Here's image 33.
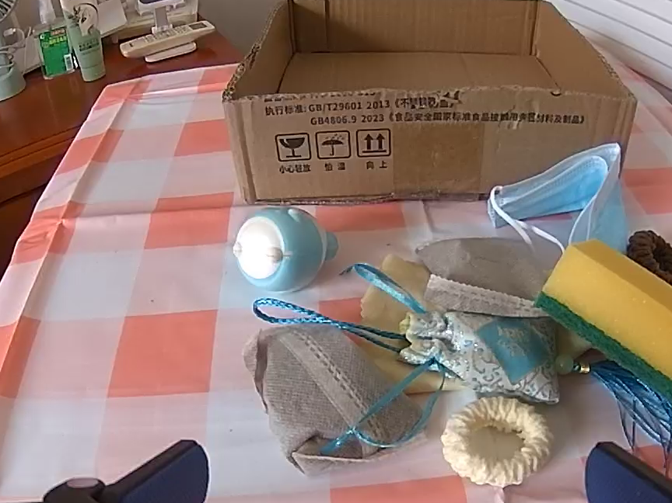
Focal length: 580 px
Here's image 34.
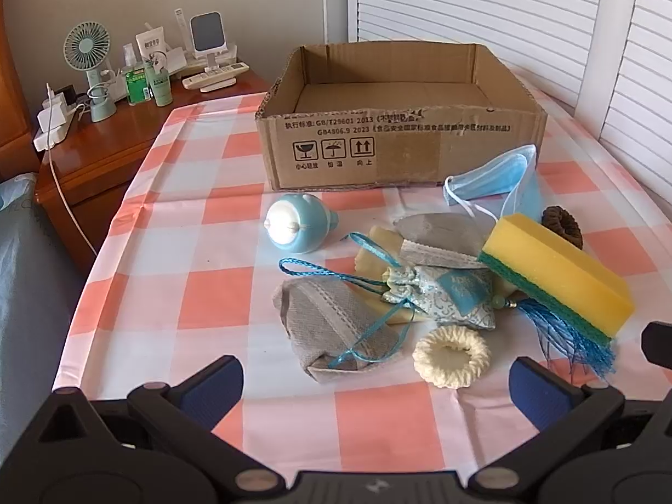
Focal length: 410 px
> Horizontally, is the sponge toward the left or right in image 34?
right
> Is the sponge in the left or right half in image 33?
right
